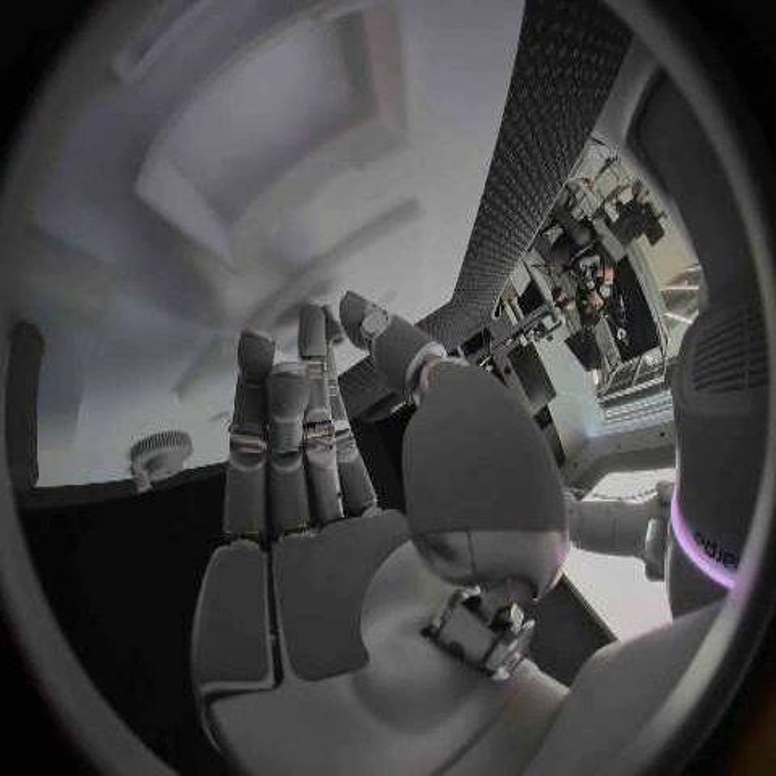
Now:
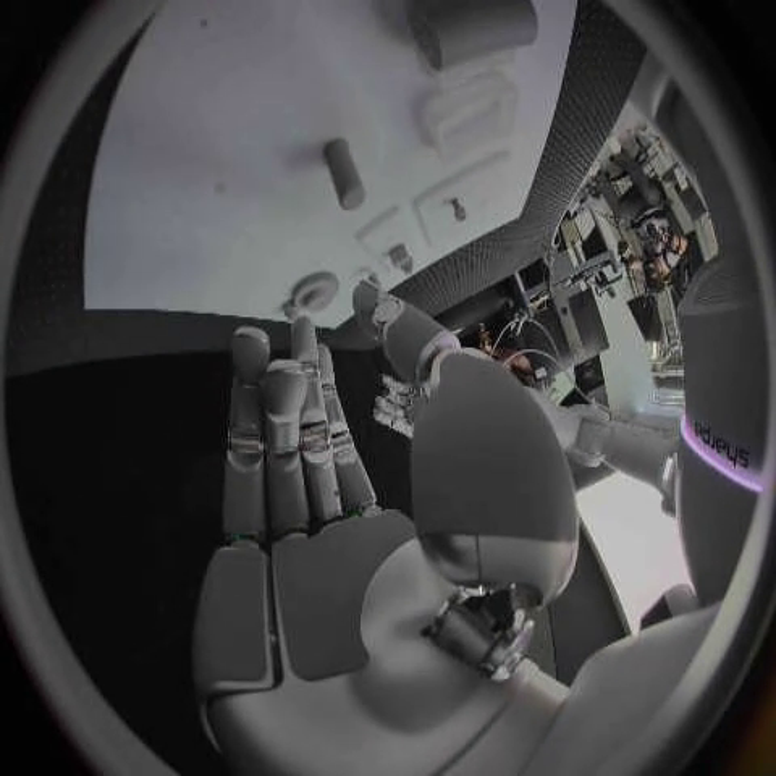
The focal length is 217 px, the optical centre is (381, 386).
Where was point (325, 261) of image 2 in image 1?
[156, 424]
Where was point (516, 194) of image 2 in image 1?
[443, 272]
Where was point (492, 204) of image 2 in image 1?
[405, 294]
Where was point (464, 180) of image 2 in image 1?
[335, 271]
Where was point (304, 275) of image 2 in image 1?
[138, 442]
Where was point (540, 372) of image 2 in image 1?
hidden
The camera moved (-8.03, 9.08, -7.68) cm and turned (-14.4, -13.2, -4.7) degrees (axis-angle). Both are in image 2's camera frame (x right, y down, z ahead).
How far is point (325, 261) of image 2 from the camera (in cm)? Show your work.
In image 1: (156, 424)
Lens distortion: too large to triangulate
Depth: about 22.5 cm
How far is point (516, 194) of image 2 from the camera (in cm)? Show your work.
In image 1: (443, 272)
Lens distortion: too large to triangulate
Depth: about 22.3 cm
